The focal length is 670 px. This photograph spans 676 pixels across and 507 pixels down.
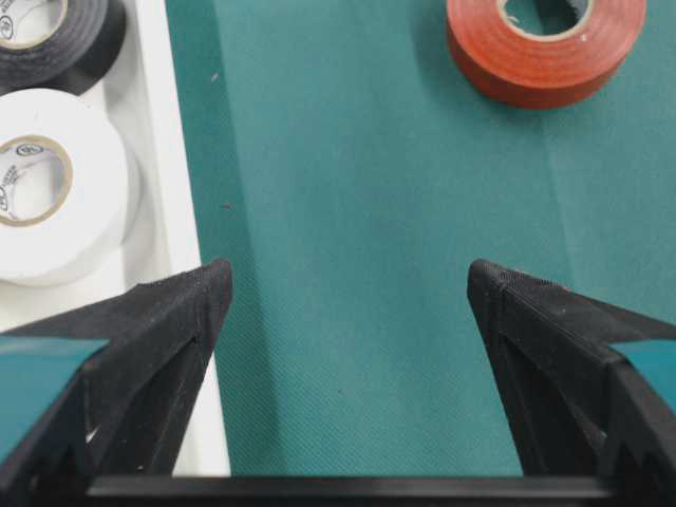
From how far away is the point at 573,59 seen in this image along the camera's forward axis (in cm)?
24.4

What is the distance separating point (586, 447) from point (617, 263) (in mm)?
144

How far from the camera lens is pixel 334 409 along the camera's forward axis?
0.803ft

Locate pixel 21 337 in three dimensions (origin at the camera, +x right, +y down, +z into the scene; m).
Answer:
(-0.048, 0.014, 0.106)

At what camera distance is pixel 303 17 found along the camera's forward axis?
0.282 m

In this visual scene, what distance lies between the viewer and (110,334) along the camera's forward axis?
4.29 inches

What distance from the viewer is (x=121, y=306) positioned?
125 millimetres

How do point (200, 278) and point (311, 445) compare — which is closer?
point (200, 278)

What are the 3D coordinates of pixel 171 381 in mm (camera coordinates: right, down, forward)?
(-32, 27, 138)

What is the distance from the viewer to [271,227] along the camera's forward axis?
0.862 ft

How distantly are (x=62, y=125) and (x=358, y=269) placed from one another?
0.127 m

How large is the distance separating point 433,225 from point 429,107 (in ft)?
0.160

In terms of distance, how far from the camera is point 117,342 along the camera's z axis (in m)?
0.106

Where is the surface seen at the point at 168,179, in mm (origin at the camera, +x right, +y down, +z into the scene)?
(-54, -24, 226)

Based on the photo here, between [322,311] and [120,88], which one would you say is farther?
[120,88]

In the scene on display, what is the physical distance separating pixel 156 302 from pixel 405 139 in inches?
6.35

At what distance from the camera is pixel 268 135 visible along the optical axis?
27.2 centimetres

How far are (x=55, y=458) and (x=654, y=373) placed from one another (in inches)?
3.15

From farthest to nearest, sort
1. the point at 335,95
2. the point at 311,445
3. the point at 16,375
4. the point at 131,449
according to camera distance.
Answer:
the point at 335,95 > the point at 311,445 > the point at 131,449 > the point at 16,375

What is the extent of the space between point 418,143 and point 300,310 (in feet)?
0.263

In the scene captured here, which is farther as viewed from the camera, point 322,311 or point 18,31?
point 18,31

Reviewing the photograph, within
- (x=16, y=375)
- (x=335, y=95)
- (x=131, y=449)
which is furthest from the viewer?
(x=335, y=95)

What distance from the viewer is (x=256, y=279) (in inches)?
10.18
